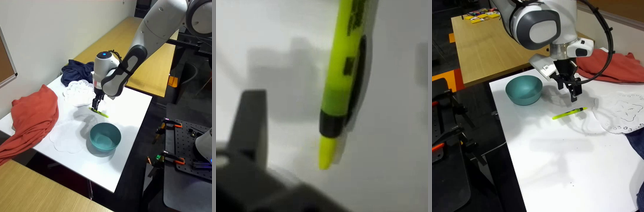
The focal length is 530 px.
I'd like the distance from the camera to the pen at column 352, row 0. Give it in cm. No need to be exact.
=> 23 cm
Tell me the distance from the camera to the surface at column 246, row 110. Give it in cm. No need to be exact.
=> 14 cm
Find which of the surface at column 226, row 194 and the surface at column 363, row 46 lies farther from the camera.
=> the surface at column 363, row 46
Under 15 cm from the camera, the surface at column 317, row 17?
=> no
